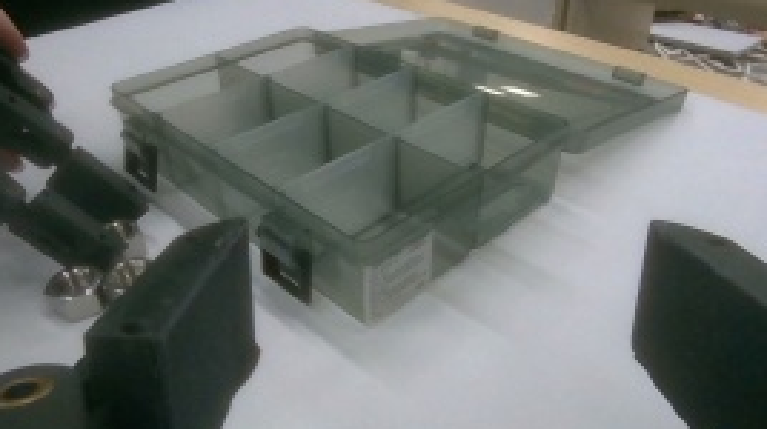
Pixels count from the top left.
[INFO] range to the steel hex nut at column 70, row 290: 24.1 cm
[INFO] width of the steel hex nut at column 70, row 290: 2.0 cm
